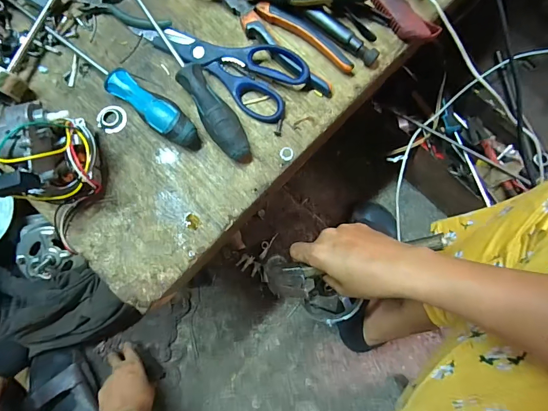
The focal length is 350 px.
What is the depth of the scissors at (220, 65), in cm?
38.9
